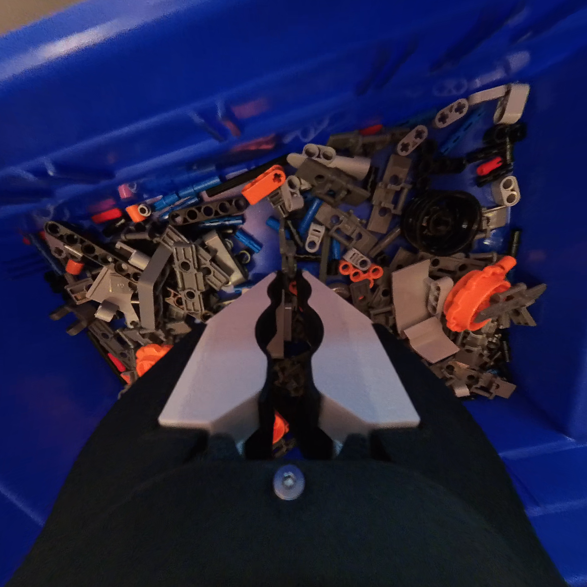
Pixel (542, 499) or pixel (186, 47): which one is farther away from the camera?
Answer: pixel (542, 499)
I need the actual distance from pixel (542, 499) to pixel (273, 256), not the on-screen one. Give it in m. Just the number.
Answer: 0.190
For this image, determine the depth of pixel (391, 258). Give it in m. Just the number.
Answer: 0.156
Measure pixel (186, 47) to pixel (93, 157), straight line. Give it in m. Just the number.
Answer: 0.046
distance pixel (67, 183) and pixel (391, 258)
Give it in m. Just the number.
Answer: 0.150
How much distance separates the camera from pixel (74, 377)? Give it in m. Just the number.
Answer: 0.149
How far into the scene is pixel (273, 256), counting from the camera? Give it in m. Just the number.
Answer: 0.152
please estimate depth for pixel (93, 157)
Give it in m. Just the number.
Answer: 0.071
